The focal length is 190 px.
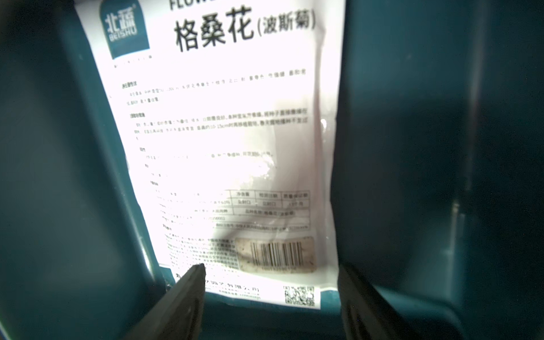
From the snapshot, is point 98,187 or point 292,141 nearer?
point 292,141

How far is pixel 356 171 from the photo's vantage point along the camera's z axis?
0.10 m

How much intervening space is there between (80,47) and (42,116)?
3.5cm

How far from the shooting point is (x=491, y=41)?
0.06 metres

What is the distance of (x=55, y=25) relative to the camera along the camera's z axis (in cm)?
8.3

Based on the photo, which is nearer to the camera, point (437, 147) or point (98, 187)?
point (437, 147)

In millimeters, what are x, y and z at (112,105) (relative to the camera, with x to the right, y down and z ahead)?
(-81, -30, 95)

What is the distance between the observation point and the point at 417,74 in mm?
75

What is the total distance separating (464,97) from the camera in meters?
0.07

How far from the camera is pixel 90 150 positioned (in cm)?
9.9

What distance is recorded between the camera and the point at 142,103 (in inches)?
3.47

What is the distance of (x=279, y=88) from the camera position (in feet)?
0.25

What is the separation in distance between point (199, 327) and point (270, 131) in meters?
0.09

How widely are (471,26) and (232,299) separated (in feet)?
0.56

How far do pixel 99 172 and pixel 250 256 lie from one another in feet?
0.31

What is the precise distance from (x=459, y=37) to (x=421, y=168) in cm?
4.8

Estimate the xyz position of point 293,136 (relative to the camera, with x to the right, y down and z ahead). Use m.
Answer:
(0.009, -0.014, 0.084)

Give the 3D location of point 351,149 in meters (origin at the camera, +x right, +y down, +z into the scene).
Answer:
(0.037, -0.009, 0.090)

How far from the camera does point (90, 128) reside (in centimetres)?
9.8

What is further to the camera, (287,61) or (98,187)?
(98,187)

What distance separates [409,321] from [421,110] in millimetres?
113
